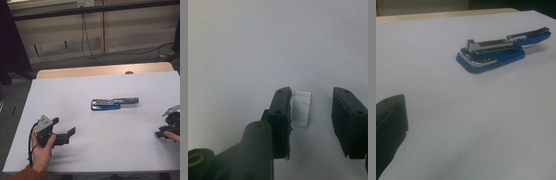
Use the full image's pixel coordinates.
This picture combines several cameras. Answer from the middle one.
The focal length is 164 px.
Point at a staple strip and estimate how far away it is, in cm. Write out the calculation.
Pixel: (301, 109)
Opposite edges: (298, 125), (302, 91)
Span in the image = sqrt((302 - 298)**2 + (125 - 91)**2) = 34 px
Physical span ~ 2.6 cm
Distance from the camera = focal length * physical span / span in the image = 164 * 2.6 / 34 = 12.5 cm
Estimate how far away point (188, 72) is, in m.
0.147
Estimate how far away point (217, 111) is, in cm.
13.7
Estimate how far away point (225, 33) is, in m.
0.147
